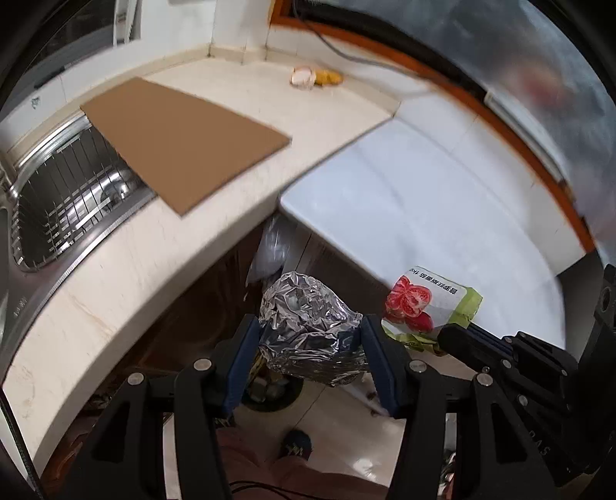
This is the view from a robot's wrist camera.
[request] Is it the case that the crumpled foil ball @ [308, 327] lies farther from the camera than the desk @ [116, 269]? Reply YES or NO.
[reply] NO.
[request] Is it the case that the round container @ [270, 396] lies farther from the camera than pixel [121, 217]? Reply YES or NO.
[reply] YES.
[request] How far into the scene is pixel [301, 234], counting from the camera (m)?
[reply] The depth is 0.257 meters.
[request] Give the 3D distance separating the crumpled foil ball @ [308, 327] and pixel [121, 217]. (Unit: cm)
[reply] approx 18.7 centimeters
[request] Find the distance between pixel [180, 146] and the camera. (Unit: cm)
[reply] It's 20.7 centimeters away.
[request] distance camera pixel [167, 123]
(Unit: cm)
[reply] Maybe 22.9 centimeters.
